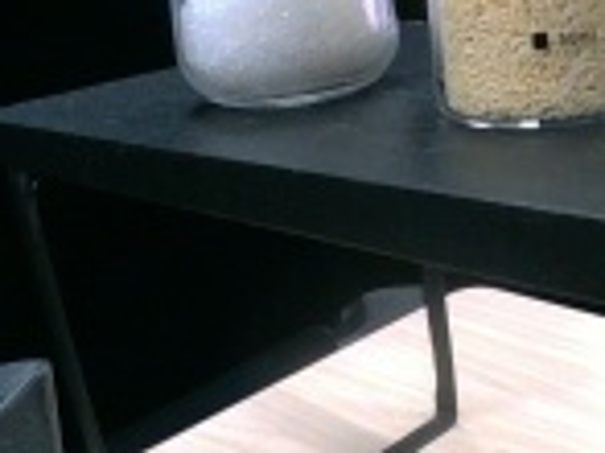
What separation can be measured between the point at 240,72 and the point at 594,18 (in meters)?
0.104

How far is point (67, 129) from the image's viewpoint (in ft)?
0.937

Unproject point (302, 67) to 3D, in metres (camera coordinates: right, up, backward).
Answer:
(0.001, 0.044, -0.258)

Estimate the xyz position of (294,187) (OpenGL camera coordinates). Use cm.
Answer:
(-0.1, 0.8, -20.4)

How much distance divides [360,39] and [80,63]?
81.8 cm

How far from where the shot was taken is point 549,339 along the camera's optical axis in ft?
1.866

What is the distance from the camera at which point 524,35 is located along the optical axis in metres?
0.198

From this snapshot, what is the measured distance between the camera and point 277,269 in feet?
3.523

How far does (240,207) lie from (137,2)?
2.917 feet

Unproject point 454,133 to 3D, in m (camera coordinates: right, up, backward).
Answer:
(0.036, 0.022, -0.212)

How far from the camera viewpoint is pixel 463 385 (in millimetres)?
533

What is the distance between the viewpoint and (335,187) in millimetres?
193

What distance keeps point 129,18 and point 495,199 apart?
950mm

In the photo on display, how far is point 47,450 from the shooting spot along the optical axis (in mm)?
92

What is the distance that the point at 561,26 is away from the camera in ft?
0.639

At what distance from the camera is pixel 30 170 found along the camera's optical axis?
12.09 inches
